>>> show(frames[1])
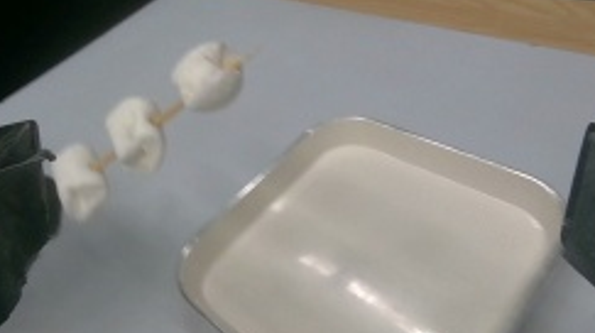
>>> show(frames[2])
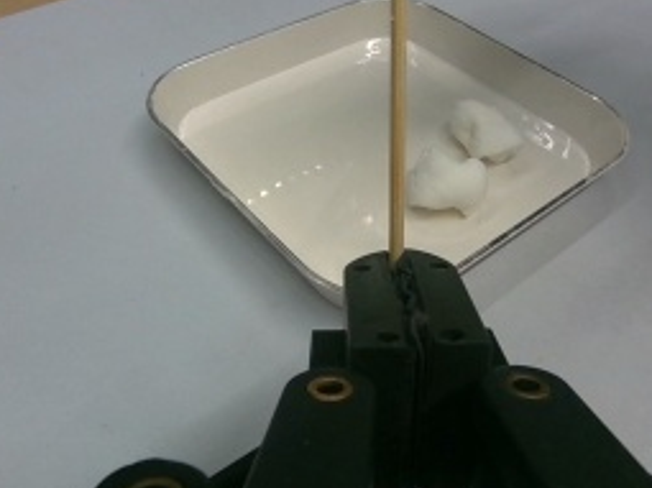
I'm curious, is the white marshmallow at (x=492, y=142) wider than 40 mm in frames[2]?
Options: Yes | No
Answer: No
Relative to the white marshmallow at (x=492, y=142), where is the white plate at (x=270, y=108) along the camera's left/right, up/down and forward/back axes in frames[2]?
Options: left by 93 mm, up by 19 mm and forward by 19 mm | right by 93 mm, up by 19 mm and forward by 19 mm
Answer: left by 93 mm, up by 19 mm and forward by 19 mm
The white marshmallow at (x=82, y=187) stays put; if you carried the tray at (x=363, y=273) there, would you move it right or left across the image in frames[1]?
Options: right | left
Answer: left
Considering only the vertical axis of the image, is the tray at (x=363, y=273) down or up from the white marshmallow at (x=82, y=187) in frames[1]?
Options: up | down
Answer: down
